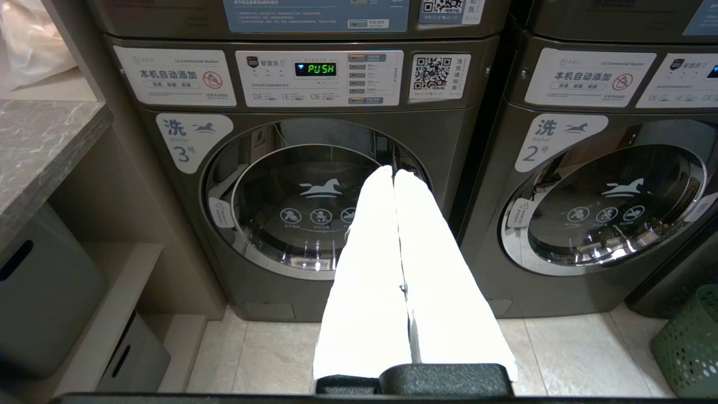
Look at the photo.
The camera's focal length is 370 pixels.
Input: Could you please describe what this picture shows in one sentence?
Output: A gripper with two long white fingers is held in front of a row of dark front-loading washing machines on a pale tiled floor, with a shelf holding grey bins on the left.
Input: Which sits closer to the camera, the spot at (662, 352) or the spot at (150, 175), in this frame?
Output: the spot at (150, 175)
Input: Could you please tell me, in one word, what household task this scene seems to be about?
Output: Laundry
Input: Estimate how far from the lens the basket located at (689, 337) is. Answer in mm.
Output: ~1095 mm
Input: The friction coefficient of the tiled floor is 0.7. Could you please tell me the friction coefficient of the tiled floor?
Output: It is 0.7.
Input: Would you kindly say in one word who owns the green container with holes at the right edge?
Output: Unknown
